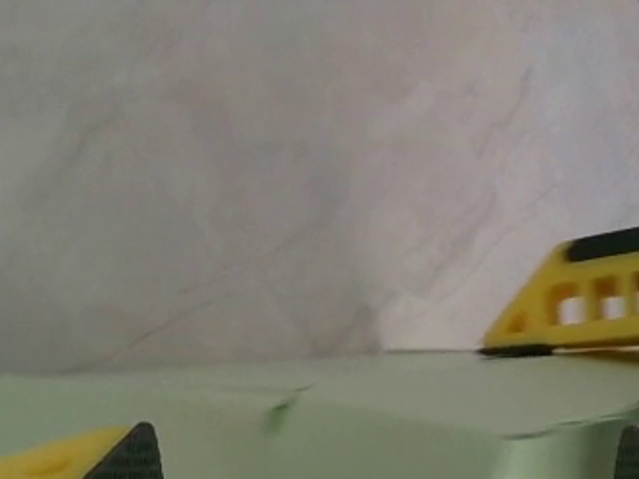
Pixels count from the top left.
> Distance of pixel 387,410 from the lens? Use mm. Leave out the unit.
110
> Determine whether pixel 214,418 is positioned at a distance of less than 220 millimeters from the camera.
yep
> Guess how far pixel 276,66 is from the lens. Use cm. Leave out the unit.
27
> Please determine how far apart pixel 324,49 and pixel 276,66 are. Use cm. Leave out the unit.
3
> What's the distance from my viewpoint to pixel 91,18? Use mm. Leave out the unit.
221
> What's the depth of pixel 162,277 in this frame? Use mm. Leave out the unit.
229
